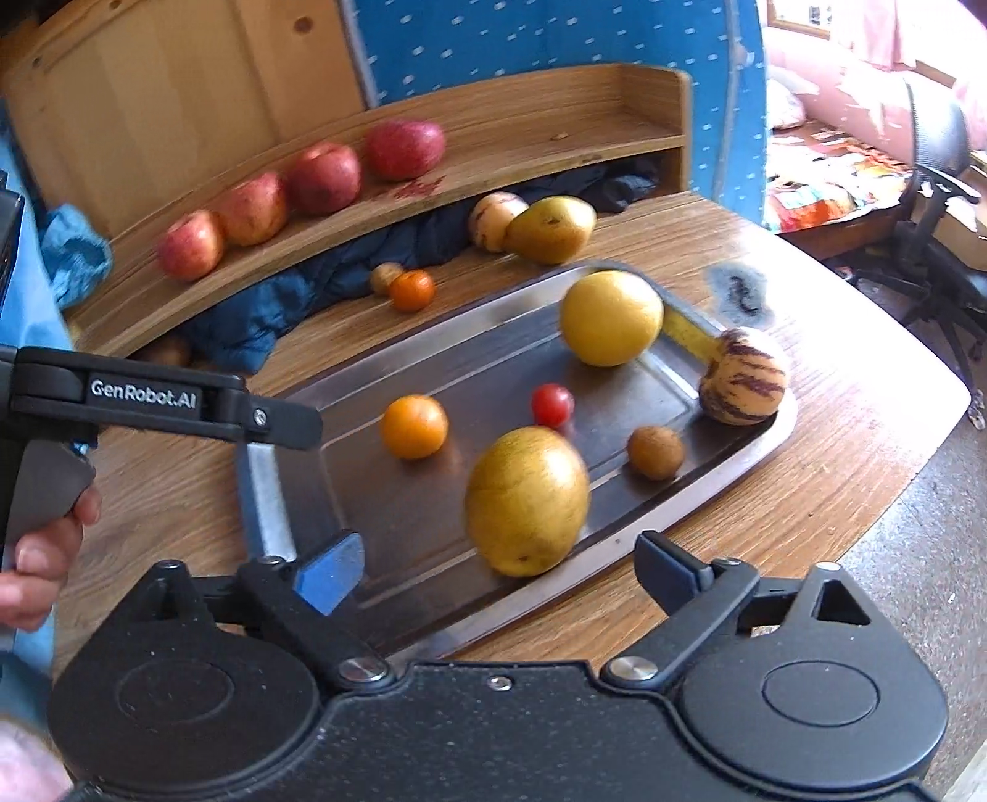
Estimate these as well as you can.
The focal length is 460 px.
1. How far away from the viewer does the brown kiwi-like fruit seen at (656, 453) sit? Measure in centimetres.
I'd say 20.9 centimetres.
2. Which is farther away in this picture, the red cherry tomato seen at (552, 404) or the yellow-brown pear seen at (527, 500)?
The red cherry tomato is the more distant one.
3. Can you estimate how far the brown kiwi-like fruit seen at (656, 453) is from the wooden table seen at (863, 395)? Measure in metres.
It comes to 0.164 metres.
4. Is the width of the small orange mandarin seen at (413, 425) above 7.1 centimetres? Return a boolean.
false
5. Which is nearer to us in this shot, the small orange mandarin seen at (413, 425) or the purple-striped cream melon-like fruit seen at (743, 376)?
The nearer one is the purple-striped cream melon-like fruit.
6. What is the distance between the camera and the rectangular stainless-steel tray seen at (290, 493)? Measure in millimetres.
About 251 millimetres.
